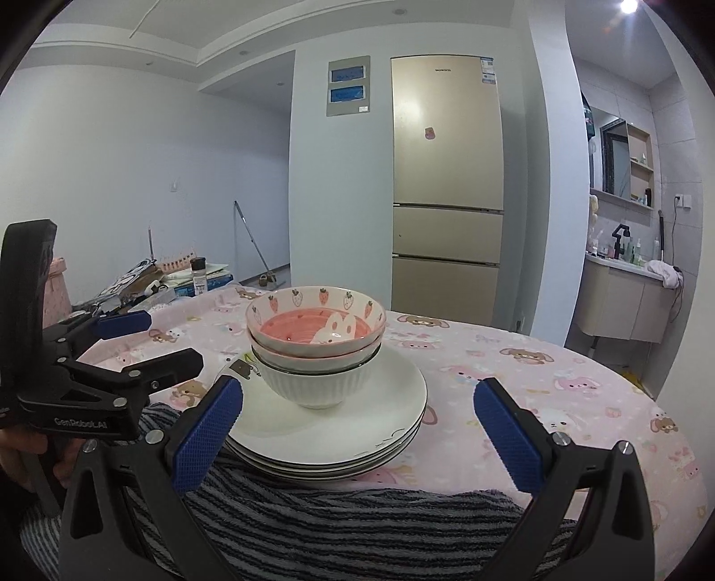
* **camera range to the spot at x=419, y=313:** 135 centimeters
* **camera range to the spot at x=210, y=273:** 68 centimeters
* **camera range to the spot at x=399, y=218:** 125 centimeters
